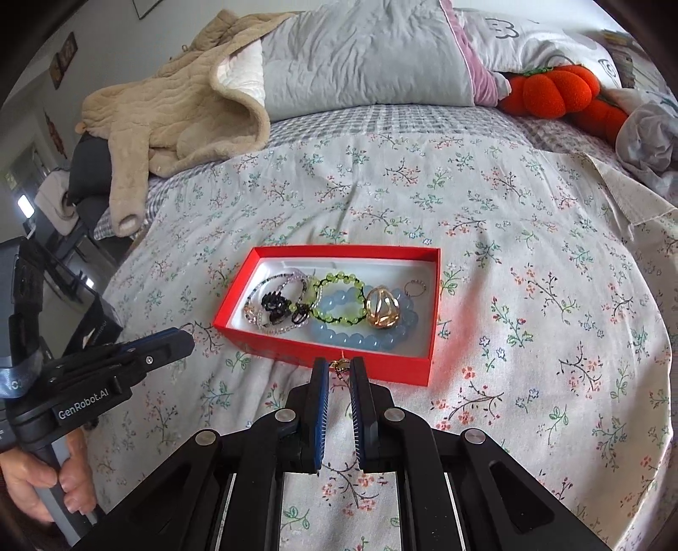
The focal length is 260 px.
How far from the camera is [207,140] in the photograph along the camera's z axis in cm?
63.1

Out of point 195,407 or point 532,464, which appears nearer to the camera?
point 532,464

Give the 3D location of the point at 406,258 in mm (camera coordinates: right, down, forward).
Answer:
(54, -32, 206)

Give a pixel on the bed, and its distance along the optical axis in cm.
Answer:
(466, 347), 19.5 cm

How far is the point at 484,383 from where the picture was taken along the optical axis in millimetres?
176

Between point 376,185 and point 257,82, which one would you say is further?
point 257,82

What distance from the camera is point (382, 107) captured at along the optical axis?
54.9cm

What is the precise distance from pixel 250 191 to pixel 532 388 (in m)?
0.53

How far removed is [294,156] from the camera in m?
0.43

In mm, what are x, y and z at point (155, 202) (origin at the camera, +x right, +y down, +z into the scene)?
(-560, -291, 609)

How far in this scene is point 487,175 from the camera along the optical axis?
1.048 ft

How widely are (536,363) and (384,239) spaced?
20.2cm

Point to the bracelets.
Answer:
(339, 302)

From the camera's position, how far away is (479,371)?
18.0 centimetres

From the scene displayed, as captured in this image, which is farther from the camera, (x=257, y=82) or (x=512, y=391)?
(x=257, y=82)

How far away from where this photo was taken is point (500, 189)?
0.31 meters

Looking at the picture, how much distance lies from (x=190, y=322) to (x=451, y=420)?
0.30 meters

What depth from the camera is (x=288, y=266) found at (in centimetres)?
25.0

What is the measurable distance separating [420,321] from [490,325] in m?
0.08
